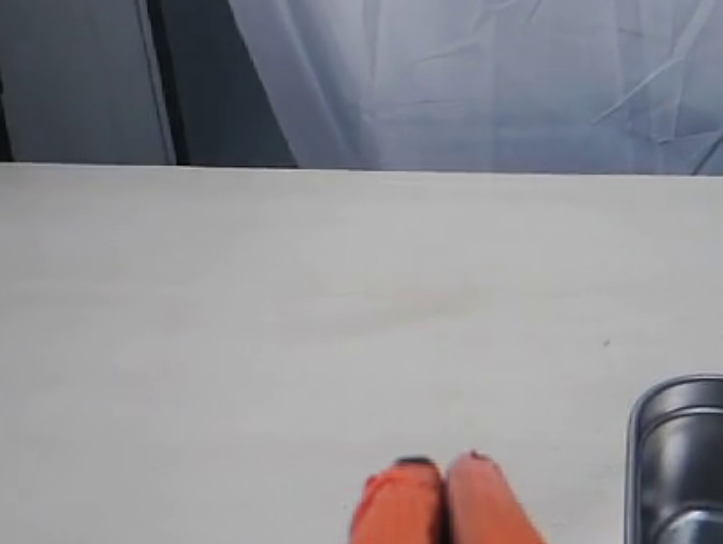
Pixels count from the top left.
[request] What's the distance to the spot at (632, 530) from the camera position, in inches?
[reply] 11.3 inches.
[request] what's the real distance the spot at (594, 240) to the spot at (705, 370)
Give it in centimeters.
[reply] 15.7 centimeters.
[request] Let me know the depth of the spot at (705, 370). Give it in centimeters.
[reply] 45.9 centimeters.
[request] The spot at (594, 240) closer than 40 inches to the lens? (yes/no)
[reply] Yes.
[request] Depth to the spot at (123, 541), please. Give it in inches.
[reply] 14.8 inches.
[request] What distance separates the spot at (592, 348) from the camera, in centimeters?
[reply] 48.3 centimeters.
